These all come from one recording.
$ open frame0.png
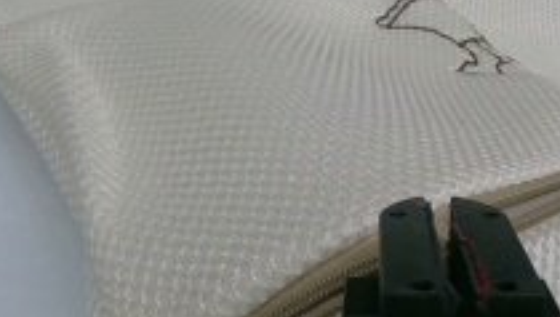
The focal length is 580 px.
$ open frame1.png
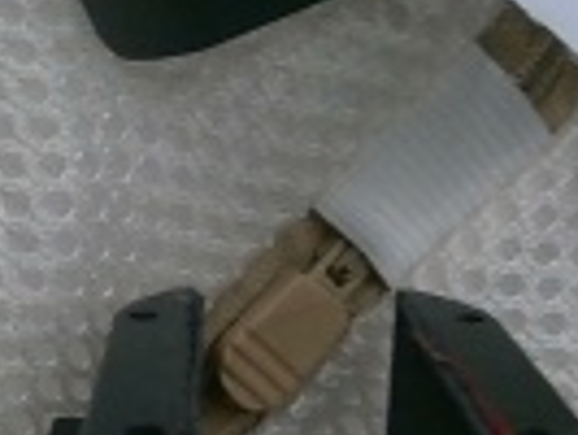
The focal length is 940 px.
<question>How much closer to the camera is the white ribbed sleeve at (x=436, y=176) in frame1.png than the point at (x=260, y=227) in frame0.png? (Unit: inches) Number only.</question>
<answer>1</answer>
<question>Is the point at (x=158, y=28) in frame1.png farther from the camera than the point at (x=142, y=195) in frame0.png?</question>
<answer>No</answer>
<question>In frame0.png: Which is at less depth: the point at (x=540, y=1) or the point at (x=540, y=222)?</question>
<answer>point at (x=540, y=222)</answer>
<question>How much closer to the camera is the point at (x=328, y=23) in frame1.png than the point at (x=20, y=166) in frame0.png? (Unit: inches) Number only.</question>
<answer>5</answer>
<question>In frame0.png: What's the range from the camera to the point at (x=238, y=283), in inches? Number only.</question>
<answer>5</answer>
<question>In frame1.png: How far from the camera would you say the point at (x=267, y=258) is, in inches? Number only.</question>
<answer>5</answer>
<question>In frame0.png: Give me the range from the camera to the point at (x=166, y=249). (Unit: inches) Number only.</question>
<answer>6</answer>
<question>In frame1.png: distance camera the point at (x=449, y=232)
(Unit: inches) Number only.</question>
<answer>5</answer>
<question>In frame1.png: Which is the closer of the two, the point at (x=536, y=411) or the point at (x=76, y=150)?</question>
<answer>point at (x=536, y=411)</answer>
